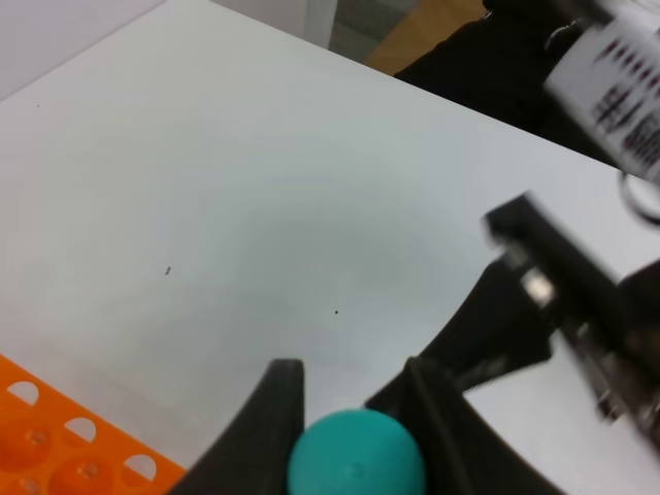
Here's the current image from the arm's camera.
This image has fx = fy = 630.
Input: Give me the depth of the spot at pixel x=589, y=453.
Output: ~0.333 metres
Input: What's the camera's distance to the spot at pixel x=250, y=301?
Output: ~0.363 metres
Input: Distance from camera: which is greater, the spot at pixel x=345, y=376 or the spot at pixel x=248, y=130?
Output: the spot at pixel x=248, y=130
